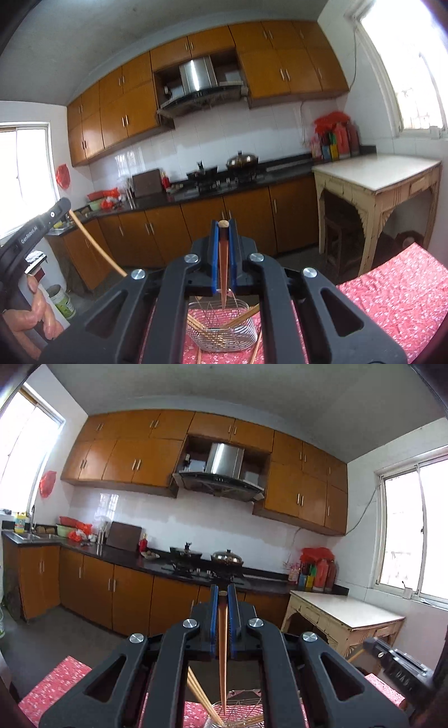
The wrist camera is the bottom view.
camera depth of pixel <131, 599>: 1.2 meters
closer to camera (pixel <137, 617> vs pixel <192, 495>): pixel <137, 617>
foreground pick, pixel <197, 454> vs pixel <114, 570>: pixel <114, 570>
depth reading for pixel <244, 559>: 1.9 meters
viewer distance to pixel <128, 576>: 1.2 meters
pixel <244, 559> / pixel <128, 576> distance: 1.2 meters
